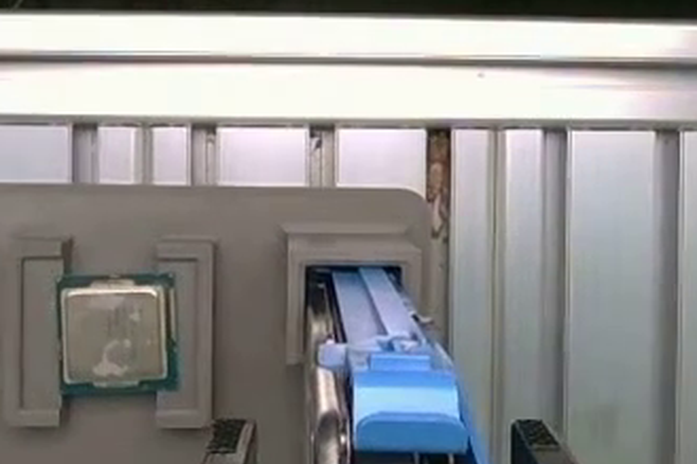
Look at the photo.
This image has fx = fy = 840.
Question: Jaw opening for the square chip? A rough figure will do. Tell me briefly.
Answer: Looks like 4 cm.

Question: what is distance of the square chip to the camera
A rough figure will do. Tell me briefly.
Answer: Estimated at 26 cm.

